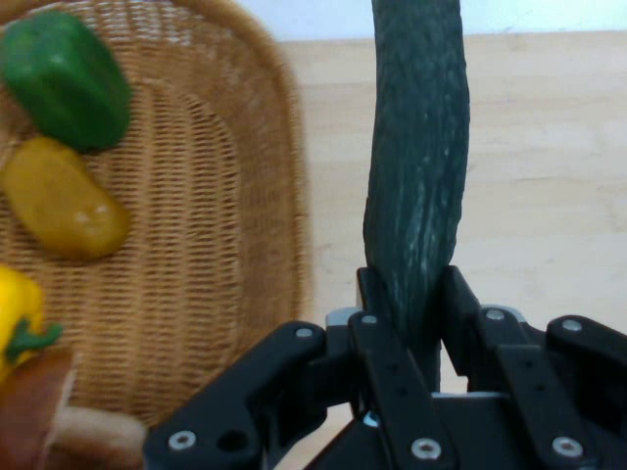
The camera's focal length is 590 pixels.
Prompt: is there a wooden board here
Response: yes

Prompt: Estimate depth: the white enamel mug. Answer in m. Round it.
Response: no white enamel mug in this image

